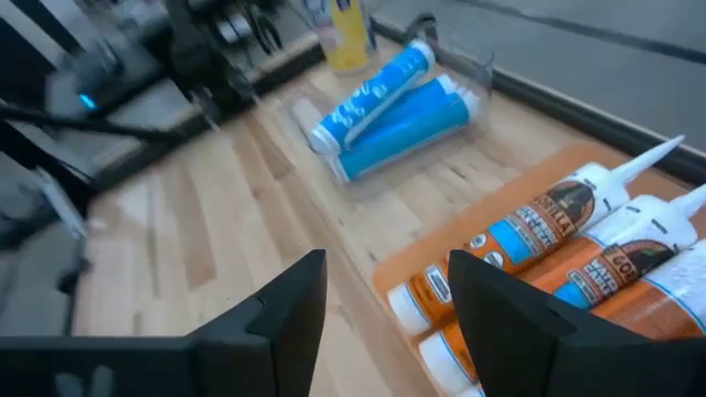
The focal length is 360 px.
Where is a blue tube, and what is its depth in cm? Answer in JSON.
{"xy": [332, 136], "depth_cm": 46.2}
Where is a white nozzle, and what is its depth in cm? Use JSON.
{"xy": [623, 172], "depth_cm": 29.9}
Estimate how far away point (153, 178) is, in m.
0.730
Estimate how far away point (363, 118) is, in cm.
47.5
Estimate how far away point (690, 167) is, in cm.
35.6
